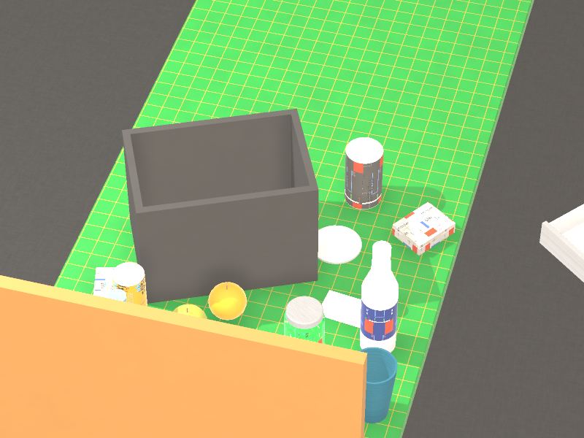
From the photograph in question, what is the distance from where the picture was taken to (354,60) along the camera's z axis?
3672 millimetres

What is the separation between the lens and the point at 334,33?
12.237 feet

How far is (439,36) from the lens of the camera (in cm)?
372.1

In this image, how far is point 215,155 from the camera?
10.759ft

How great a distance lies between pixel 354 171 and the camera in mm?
3327

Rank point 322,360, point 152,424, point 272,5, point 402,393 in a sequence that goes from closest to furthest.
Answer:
1. point 322,360
2. point 152,424
3. point 402,393
4. point 272,5

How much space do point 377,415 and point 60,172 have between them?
6.169ft

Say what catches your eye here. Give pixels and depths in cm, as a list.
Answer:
- can (363, 173): 332.2 cm
- bottle (379, 301): 305.7 cm

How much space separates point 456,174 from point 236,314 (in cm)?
53.1

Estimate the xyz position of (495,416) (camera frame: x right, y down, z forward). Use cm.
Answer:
(44.7, 43.4, 419.0)

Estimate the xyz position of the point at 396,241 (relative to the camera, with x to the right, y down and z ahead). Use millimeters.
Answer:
(182, 40, 3337)

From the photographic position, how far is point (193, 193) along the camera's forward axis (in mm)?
3336

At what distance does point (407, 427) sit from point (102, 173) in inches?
42.31

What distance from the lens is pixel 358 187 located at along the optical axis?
3351 mm

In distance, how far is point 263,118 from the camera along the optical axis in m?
3.238

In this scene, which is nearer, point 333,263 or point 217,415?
point 217,415

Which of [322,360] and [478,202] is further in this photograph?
[478,202]

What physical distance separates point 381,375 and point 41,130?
6.578ft
